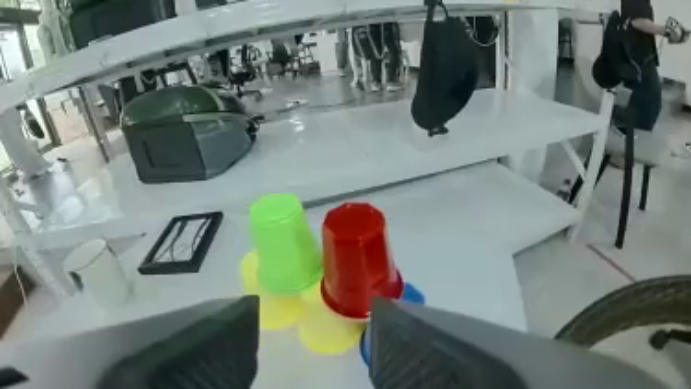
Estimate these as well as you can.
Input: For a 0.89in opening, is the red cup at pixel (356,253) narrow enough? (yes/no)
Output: no
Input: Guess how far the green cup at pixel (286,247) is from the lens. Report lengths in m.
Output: 0.24m
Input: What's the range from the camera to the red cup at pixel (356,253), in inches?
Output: 8in
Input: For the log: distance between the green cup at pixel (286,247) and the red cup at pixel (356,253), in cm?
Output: 7cm
